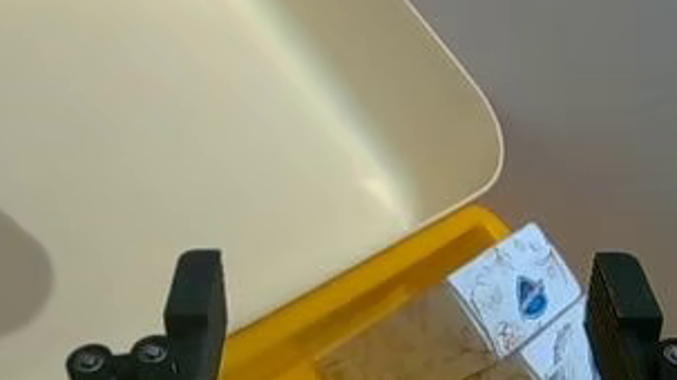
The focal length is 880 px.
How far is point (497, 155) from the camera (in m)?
0.422
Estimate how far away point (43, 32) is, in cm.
43.8
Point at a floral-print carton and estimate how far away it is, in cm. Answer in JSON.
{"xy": [497, 300], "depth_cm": 32.1}
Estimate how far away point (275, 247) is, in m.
0.422
